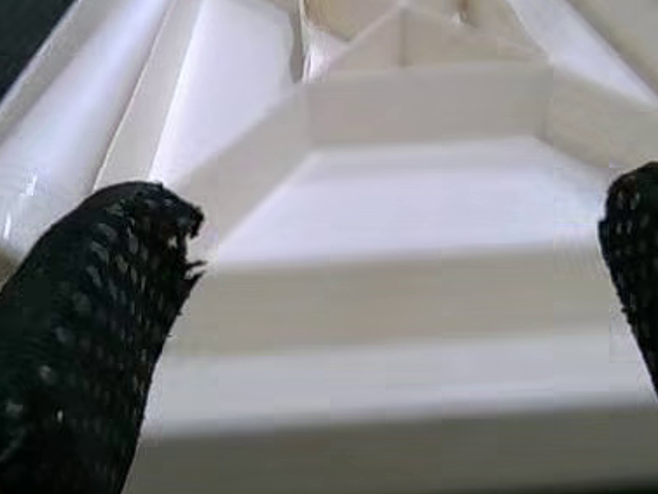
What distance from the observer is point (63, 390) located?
65mm

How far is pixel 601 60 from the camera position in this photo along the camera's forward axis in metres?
0.28

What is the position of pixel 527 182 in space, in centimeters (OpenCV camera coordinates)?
(6.0, -2.0, 21.0)

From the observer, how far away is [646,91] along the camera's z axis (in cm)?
25.8

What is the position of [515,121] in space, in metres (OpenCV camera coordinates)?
(0.061, -0.041, 0.228)

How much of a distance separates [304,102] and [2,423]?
17.1 cm

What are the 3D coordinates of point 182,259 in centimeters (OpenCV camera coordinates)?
(-2.0, 0.1, 9.5)

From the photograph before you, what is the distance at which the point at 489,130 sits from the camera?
0.23 m

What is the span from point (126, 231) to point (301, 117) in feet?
0.47

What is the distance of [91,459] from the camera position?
2.73 inches

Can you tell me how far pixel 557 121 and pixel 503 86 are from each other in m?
0.02

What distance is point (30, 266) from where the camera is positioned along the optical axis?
73 millimetres

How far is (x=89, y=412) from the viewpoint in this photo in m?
0.07

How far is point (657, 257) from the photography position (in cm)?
8.5

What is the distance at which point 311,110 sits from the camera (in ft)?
0.72
